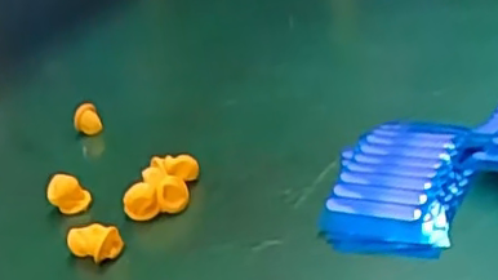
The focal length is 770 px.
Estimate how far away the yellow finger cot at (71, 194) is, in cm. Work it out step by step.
Endpoints: (46, 194), (91, 194)
Actual size ≈ 2.6 cm
Size in pixels = 91 - 46 = 45 px
Distance = focal length · actual size / size in pixels = 770 · 2.6 / 45 = 44.5 cm
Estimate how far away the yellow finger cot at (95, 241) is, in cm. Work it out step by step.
Endpoints: (66, 243), (124, 243)
Actual size ≈ 3.0 cm
Size in pixels = 124 - 66 = 58 px
Distance = focal length · actual size / size in pixels = 770 · 3.0 / 58 = 39.8 cm
